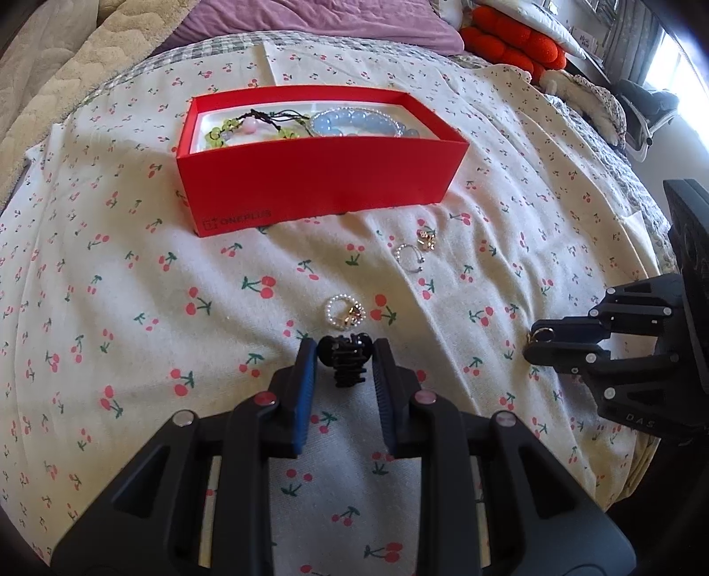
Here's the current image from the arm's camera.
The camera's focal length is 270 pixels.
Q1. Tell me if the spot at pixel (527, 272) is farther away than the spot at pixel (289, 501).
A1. Yep.

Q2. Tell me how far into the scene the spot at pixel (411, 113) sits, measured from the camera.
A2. Roughly 19.6 cm.

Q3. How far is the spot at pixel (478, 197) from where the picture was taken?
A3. Roughly 20.6 cm.

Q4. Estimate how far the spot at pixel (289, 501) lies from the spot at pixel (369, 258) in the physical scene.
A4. Roughly 13.0 cm.

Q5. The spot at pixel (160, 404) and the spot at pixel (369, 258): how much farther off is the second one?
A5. Roughly 5.7 cm.

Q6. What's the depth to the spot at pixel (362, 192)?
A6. Roughly 16.4 cm.

